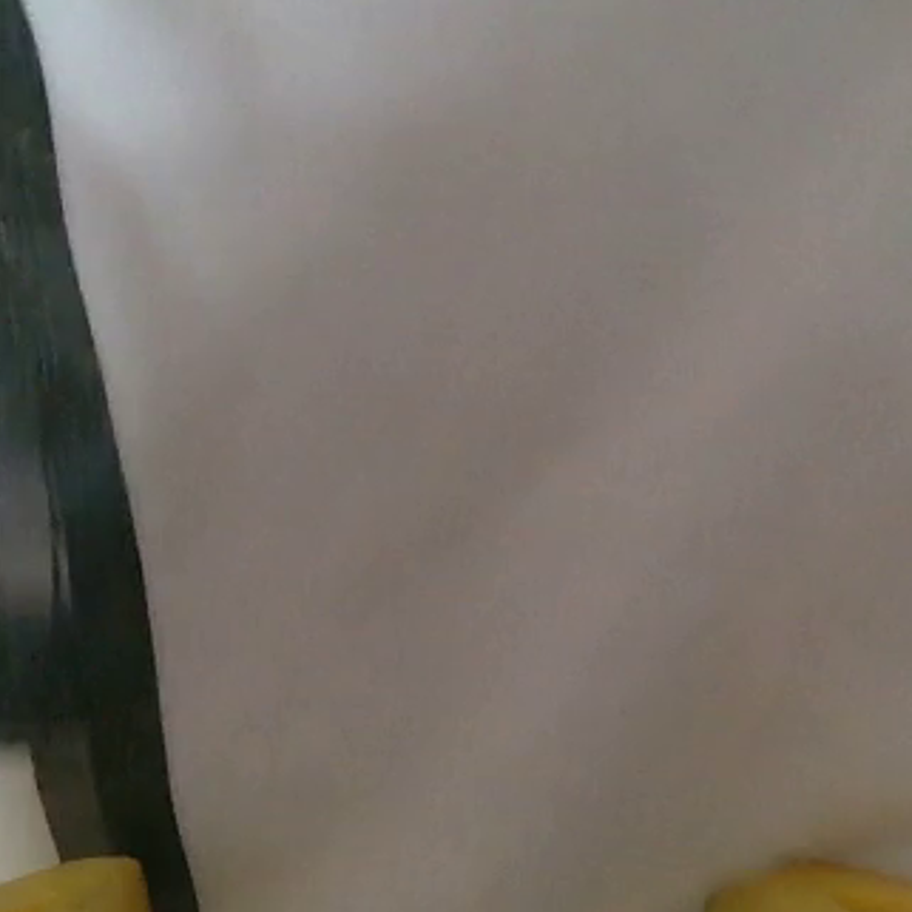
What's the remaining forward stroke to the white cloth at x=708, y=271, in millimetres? About 13 millimetres.
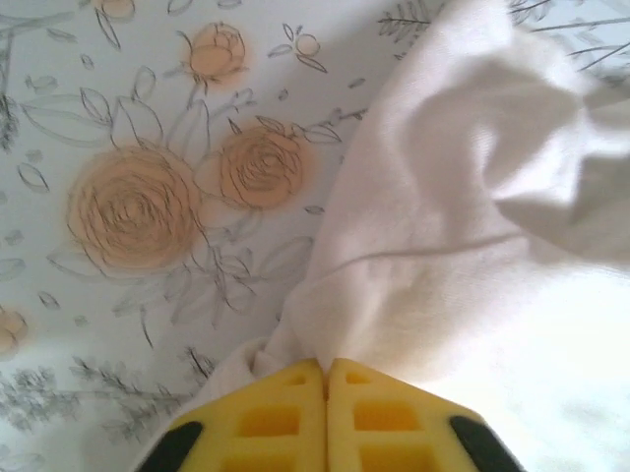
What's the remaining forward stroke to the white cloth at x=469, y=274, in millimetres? About 26 millimetres.
